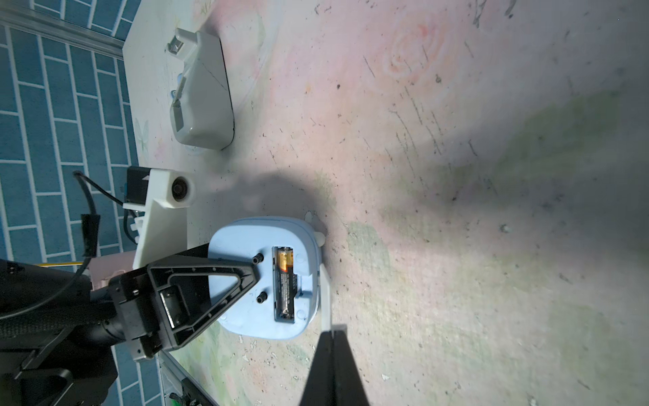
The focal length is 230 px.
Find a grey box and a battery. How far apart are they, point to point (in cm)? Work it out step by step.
Grey box: pixel (207, 94), depth ≈ 25.6 cm
Battery: pixel (286, 281), depth ≈ 17.6 cm
Offset in the image plane ≈ 20.1 cm
Depth offset = 25.6 − 17.6 = 8.0 cm
Distance = √(offset in the image plane² + depth offset²) = √(20.1² + 8.0²) = 21.6 cm
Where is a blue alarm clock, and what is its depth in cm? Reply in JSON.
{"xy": [242, 243], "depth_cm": 18.6}
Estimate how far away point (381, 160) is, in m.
0.17
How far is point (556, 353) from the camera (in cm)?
11.7
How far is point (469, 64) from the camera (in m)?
0.13
